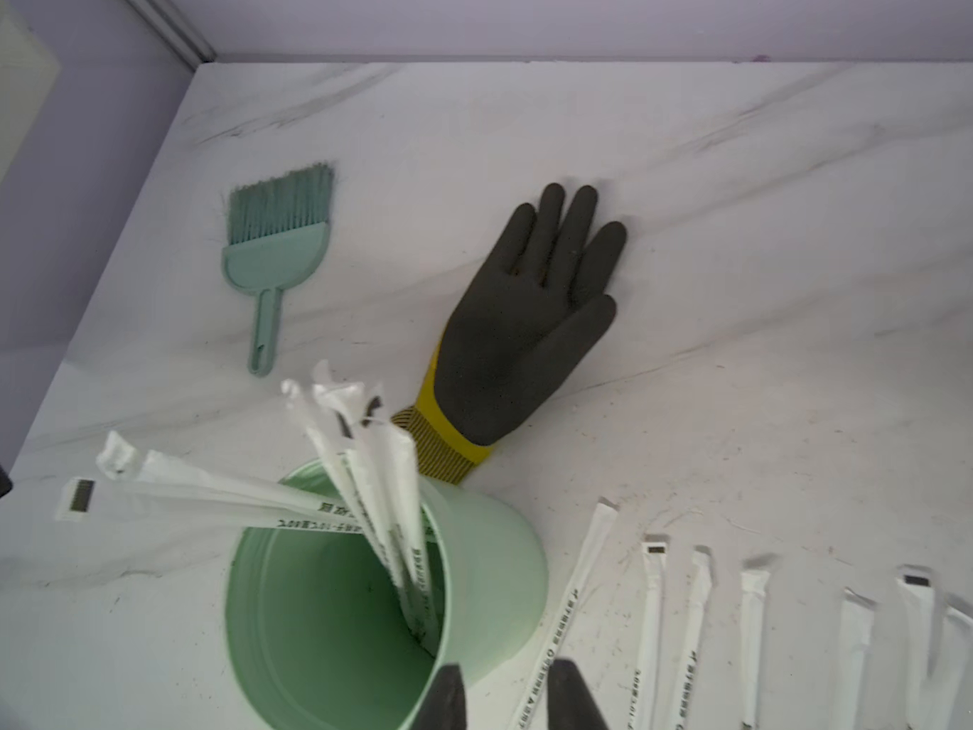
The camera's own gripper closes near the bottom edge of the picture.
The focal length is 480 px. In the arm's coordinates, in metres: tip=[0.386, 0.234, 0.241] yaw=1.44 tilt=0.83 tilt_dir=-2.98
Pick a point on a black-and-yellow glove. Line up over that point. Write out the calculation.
Black-and-yellow glove: pixel (531, 315)
Where the gripper would land: (612, 620)
Offset right in the picture: about -0.041 m
Offset up in the picture: about 0.189 m
Picture right, in the arm's axes = (cos(yaw), sin(yaw)) = (cos(1.44), sin(1.44)) = (0.130, 0.991)
Picture up, in the arm's axes = (-sin(yaw), cos(yaw)) = (-0.991, 0.130)
Move = offset right * picture right + offset up * picture up = -0.041 * (0.130, 0.991) + 0.189 * (-0.991, 0.130) = (-0.193, -0.016) m
New position = tip + move = (0.386, 0.234) + (-0.193, -0.016) = (0.193, 0.218) m
Length of the move = sqrt((-0.193)^2 + (-0.016)^2) = 0.194 m
Lined up already (within 0.02 m)? 0.194 >= 0.02, so no
